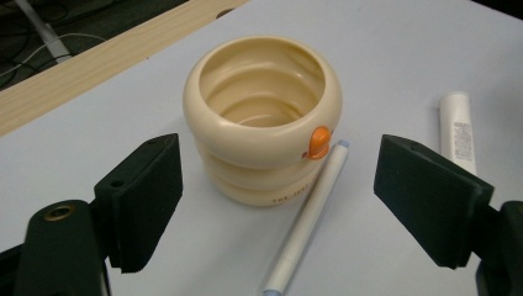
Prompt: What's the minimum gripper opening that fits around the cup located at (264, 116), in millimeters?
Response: 88

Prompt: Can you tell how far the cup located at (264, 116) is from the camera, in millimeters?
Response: 226

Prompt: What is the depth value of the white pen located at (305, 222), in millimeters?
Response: 211

